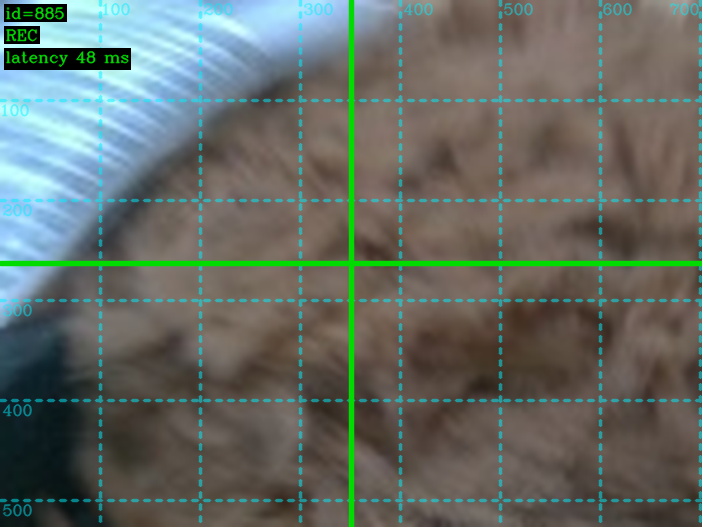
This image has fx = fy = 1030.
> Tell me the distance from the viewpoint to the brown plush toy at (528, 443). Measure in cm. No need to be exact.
about 8 cm
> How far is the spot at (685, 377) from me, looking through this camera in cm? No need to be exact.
about 8 cm
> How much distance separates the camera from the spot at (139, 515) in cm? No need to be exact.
about 8 cm
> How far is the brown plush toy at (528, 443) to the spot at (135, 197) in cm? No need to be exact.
about 4 cm
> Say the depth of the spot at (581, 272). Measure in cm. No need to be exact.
about 8 cm
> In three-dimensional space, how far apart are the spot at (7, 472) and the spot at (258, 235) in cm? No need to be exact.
about 3 cm
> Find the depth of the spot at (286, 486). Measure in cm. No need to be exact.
about 8 cm
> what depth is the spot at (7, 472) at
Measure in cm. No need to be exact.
about 7 cm
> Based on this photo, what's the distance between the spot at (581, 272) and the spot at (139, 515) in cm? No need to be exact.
about 4 cm
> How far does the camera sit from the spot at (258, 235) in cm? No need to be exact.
about 9 cm
